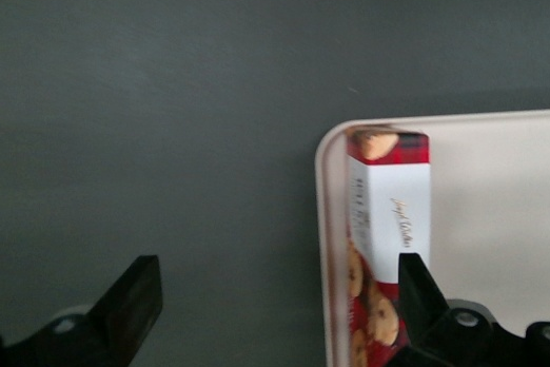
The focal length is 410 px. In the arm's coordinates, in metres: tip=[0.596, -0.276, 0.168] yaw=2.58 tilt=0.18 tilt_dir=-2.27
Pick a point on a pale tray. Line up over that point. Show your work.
Pale tray: pixel (535, 226)
Where the gripper would land: (285, 194)
Offset right in the picture ≈ 0.200 m
Offset up in the picture ≈ -0.029 m
Picture right, in the arm's axes = (cos(yaw), sin(yaw)) = (cos(2.58), sin(2.58)) = (-0.846, 0.533)
Picture up, in the arm's axes = (-sin(yaw), cos(yaw)) = (-0.533, -0.846)
Move = offset right × picture right + offset up × picture up = 0.200 × (-0.846, 0.533) + (-0.029) × (-0.533, -0.846) = (-0.154, 0.131) m
Goal = tip + move = (0.596, -0.276) + (-0.154, 0.131) = (0.442, -0.145) m
Length of the move = √((-0.154)² + 0.131²) = 0.202 m
Lined up to begin with (within 0.02 m)? 0.202 ≥ 0.02, so no
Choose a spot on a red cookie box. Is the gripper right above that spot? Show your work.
Red cookie box: pixel (388, 204)
Where the gripper would land: (285, 194)
Offset right in the picture ≈ 0.060 m
Offset up in the picture ≈ 0.007 m (measured parallel to the ground, though from here the point appears below the landing spot)
Picture right, in the arm's axes = (cos(yaw), sin(yaw)) = (cos(2.58), sin(2.58)) = (-0.846, 0.533)
Picture up, in the arm's axes = (-sin(yaw), cos(yaw)) = (-0.533, -0.846)
Move = offset right × picture right + offset up × picture up = 0.060 × (-0.846, 0.533) + 0.007 × (-0.533, -0.846) = (-0.054, 0.026) m
Goal = tip + move = (0.596, -0.276) + (-0.054, 0.026) = (0.542, -0.250) m
Length of the move = √((-0.054)² + 0.026²) = 0.060 m
Lined up (within 0.02 m)? 0.060 ≥ 0.02, so no
